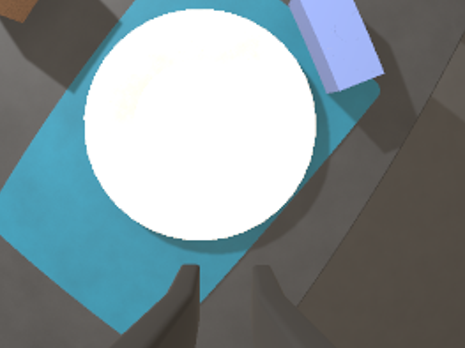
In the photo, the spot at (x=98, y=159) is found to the left of the gripper.
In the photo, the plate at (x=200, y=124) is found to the left of the gripper.
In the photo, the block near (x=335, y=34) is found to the right of the gripper.
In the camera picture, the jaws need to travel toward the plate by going up.
